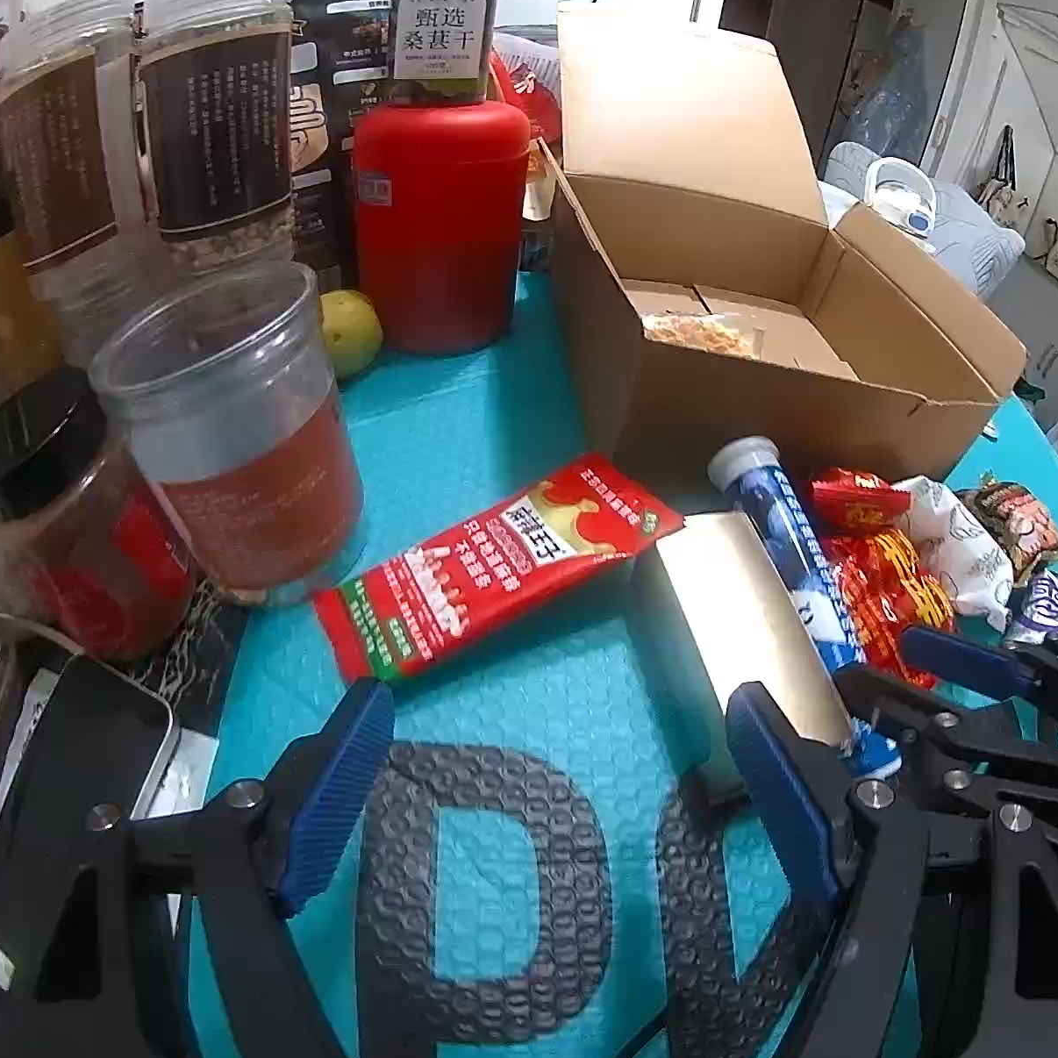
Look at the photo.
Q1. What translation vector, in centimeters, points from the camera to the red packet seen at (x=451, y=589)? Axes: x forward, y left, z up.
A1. [18.3, 3.5, -1.7]

